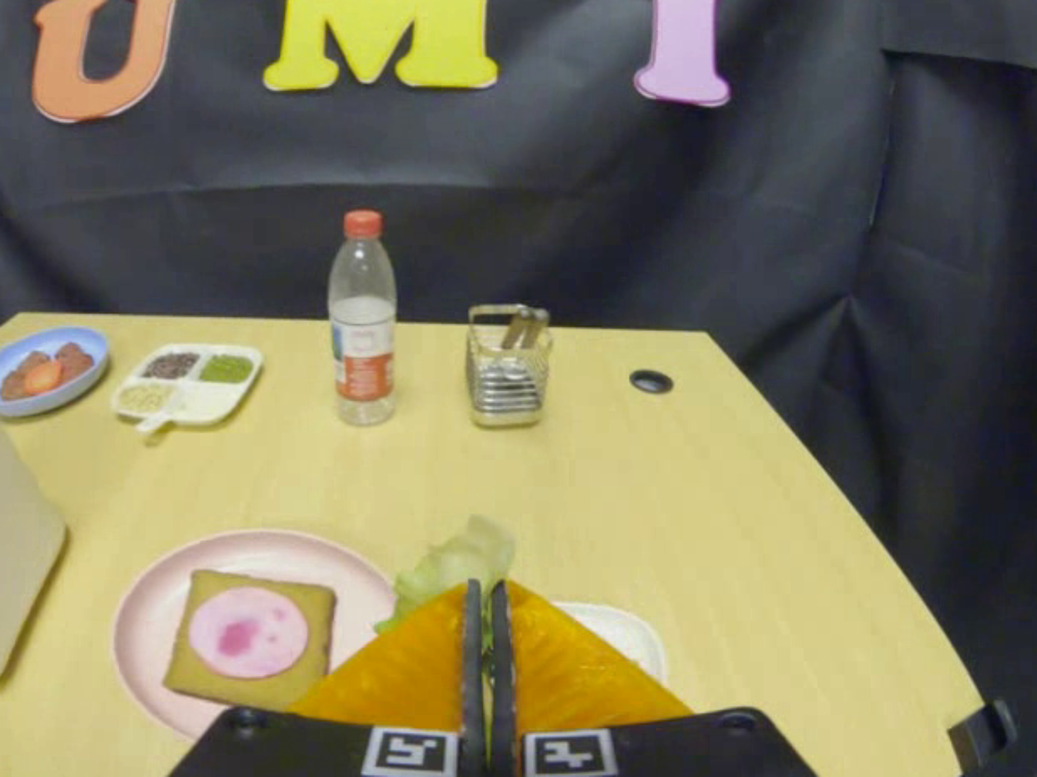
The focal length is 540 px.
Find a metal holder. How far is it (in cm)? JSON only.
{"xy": [507, 368], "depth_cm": 54.8}
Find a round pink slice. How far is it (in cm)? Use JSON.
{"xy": [249, 633], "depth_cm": 26.6}
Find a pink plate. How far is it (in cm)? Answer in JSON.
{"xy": [143, 625], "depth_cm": 25.7}
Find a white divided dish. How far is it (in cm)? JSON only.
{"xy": [188, 383], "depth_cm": 54.6}
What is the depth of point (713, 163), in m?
0.82
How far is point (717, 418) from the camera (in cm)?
59.4
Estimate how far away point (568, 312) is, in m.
0.94
